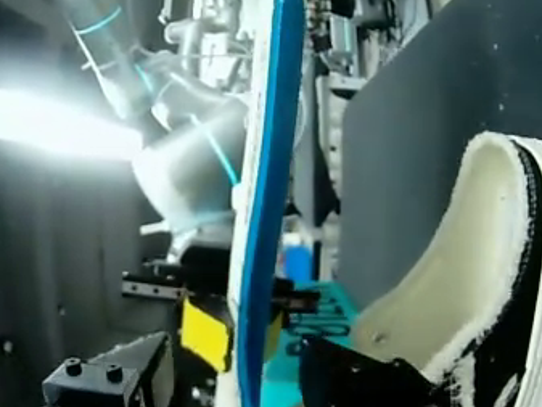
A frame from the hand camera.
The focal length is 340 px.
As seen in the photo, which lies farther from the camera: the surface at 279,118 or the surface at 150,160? Farther: the surface at 150,160
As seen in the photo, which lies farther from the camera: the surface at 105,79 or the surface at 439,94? Farther: the surface at 105,79
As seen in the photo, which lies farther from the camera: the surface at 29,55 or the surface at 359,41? Farther: the surface at 359,41
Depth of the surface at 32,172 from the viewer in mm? About 2470 millimetres from the camera.
